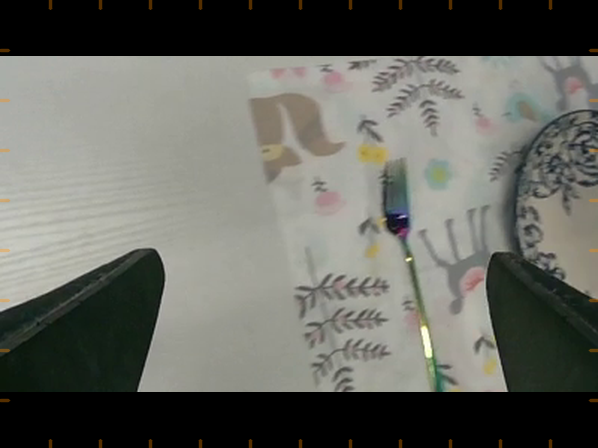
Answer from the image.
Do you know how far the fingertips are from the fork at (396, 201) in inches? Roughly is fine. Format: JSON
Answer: {"estimate_in": 12}
